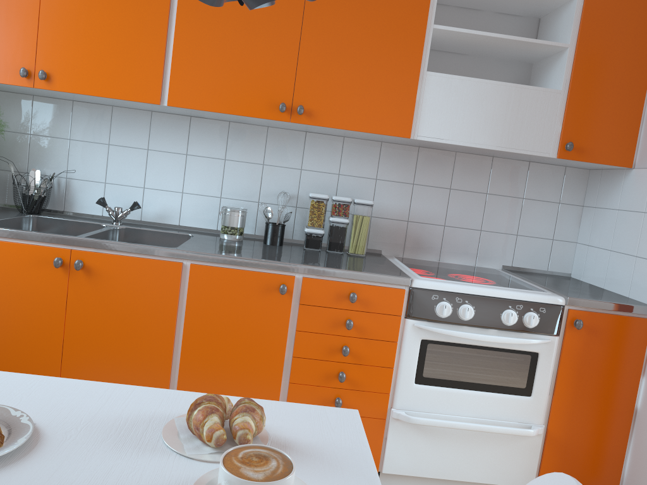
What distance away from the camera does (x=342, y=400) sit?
2181 millimetres

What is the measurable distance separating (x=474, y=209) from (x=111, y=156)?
1803mm

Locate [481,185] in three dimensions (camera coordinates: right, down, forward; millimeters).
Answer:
(869, -251, 2789)

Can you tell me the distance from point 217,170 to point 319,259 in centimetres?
77

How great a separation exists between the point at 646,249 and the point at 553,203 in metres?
0.58

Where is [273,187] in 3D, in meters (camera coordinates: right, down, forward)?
(-0.16, -0.24, 2.75)

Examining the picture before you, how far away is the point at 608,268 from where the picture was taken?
2542 millimetres

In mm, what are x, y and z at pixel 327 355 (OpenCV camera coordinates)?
(81, 459, 2159)

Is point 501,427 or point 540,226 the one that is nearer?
point 501,427

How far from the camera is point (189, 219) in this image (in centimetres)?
275

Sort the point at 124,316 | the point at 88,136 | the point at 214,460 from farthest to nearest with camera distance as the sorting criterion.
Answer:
the point at 88,136 → the point at 124,316 → the point at 214,460

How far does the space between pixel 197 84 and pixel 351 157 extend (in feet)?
2.72

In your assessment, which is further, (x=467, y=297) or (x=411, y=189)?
(x=411, y=189)

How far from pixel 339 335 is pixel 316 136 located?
41.1 inches

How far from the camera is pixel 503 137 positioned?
242cm

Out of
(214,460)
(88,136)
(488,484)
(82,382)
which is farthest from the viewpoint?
(88,136)

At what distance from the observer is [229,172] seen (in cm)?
273

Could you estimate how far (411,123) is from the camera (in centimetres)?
238

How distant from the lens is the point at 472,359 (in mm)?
2188

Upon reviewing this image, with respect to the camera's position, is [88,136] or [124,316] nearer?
[124,316]

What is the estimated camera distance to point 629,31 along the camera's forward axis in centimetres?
238

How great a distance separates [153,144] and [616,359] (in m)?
2.23

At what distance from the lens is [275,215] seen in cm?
276
